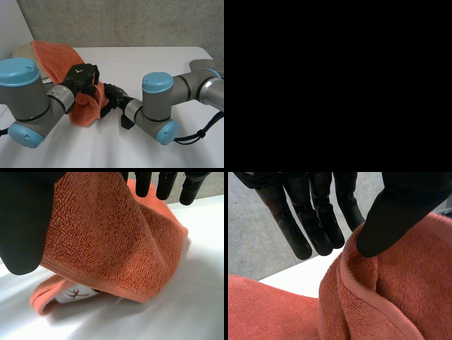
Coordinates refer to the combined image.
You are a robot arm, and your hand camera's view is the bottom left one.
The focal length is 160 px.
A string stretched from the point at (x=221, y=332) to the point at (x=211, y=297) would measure 3.6 centimetres.
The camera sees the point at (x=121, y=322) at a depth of 14.0 centimetres.
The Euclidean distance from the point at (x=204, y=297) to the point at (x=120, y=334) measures 8.1 centimetres.
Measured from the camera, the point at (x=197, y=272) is 17.3 centimetres away.
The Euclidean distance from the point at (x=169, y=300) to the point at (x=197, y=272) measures 5.4 centimetres.
